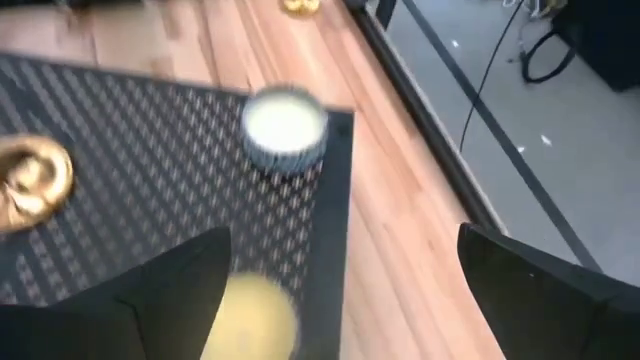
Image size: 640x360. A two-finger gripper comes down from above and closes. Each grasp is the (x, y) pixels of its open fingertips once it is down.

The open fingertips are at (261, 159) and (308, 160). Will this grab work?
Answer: No

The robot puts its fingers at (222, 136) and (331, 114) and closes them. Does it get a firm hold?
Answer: Yes

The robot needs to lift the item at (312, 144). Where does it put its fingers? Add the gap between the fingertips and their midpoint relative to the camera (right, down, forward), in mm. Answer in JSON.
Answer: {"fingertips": [[229, 137], [334, 147]], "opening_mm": 80, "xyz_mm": [-26, -31, 246]}

